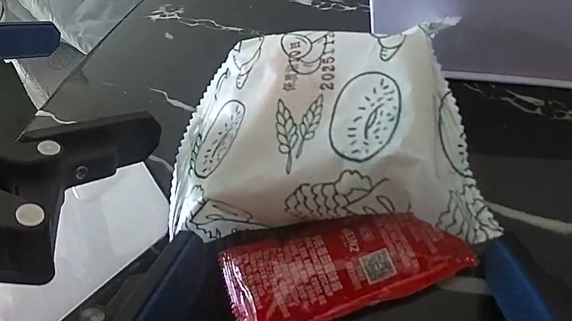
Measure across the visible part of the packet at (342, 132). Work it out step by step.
Real size ≈ 8.8 cm
Edges: (186, 131), (463, 134)
Size in the image = √((463 - 186)² + (134 - 131)²) = 277 px
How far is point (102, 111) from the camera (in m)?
0.180
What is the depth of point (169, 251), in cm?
9.8
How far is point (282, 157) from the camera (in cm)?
10.5
